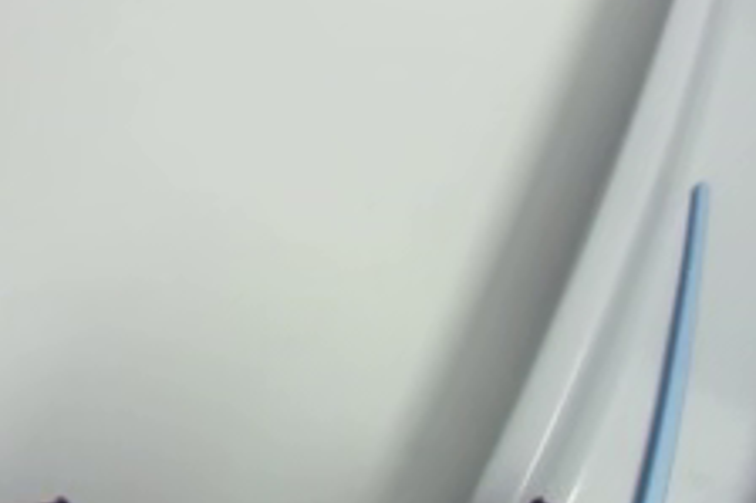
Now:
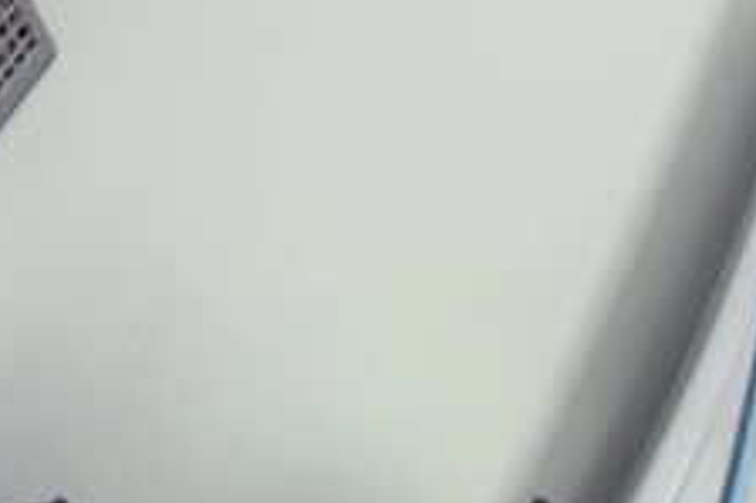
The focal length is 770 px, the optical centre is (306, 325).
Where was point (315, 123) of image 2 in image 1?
[191, 69]
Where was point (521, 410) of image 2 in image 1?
[411, 342]
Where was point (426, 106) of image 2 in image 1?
[304, 37]
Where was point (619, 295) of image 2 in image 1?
[518, 209]
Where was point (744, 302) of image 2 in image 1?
[631, 190]
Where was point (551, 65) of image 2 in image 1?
out of view
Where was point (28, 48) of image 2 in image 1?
out of view
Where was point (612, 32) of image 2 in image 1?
out of view
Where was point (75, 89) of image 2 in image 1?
out of view
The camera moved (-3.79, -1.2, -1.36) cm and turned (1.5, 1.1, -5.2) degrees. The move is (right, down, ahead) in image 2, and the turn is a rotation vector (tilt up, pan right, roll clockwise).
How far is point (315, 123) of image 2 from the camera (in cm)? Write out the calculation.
Same point in image 1: (191, 69)
Lens distortion: too large to triangulate
Estimated depth ≈ 25.5 cm
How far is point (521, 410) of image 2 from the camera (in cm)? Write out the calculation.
Same point in image 1: (411, 342)
Lens distortion: small
With the camera's turn undone = (411, 342) rotated by (-1.5, -1.1, 5.2) degrees = (393, 371)
Parallax in x = 393 - 521 = -128 px
Pixels from centre = 393 - 306 = 87 px
Depth = (focal length · move right - pixels from centre · move ahead) / parallax = (770 · (-3.79) - 87 · (-1.36)) / (-128) = (-2918.3 - (-118.32)) / (-128) = -2799.98 / (-128) = 21.9 cm
